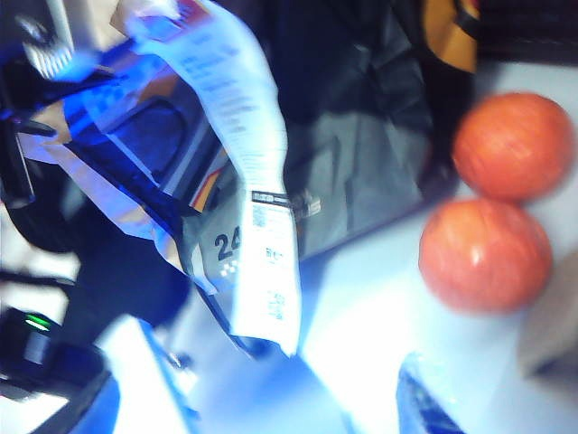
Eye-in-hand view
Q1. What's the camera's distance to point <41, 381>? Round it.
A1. 0.44 metres.

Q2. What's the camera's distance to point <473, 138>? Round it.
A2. 0.28 metres.

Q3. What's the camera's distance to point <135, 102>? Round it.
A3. 0.33 metres.

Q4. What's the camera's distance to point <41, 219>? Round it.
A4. 1.20 metres.

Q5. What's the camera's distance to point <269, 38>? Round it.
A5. 0.31 metres.

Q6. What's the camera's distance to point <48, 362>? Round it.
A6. 0.44 metres.

